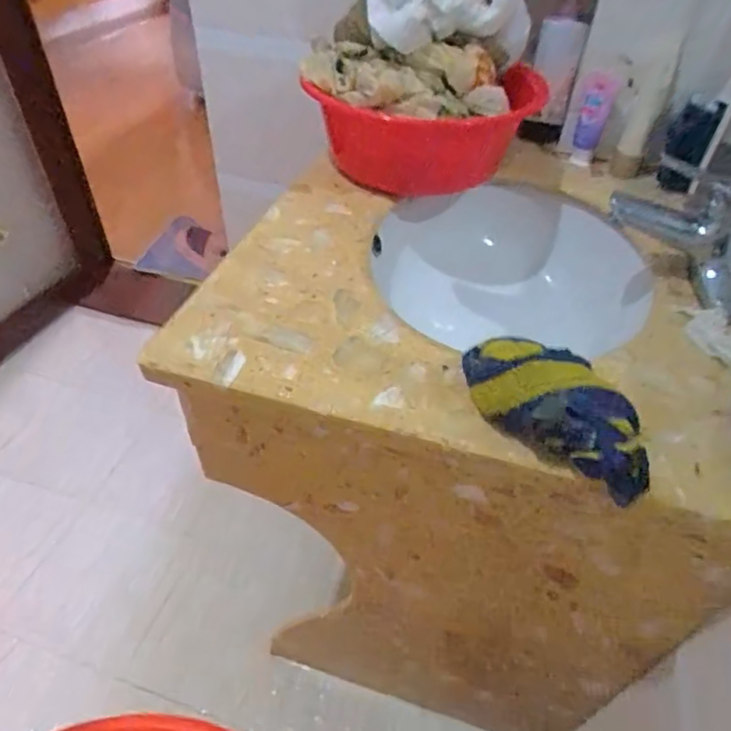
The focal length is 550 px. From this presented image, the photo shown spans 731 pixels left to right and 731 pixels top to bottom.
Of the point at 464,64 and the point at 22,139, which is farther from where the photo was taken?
the point at 22,139

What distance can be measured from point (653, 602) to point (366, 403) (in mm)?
370

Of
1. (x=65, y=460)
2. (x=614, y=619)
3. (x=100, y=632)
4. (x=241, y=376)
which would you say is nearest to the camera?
(x=241, y=376)

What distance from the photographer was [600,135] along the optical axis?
33.64 inches

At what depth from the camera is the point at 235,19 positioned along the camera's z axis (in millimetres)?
1014

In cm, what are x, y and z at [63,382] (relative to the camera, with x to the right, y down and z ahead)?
(-85.3, 4.7, 156.4)

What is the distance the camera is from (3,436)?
4.758 ft

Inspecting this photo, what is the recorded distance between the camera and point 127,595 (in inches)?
48.26

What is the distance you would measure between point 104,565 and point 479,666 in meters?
0.891

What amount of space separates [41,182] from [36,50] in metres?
0.324

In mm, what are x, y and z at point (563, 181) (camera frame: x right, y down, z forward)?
(287, -266, 800)

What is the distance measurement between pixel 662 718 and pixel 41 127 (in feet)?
6.367

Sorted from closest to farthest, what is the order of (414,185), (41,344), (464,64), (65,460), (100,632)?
(464,64) < (414,185) < (100,632) < (65,460) < (41,344)

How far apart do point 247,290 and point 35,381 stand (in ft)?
4.178

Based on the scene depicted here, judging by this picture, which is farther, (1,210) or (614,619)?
(1,210)

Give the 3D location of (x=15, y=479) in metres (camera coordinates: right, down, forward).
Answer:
(-0.870, 0.284, 1.378)

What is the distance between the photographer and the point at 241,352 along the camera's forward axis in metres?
0.507

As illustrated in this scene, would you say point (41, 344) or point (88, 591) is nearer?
point (88, 591)

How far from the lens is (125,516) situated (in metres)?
1.339

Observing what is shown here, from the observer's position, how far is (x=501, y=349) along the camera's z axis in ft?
1.459

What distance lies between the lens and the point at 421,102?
0.675m

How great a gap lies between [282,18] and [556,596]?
946 mm

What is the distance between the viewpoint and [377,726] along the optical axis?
3.341 ft
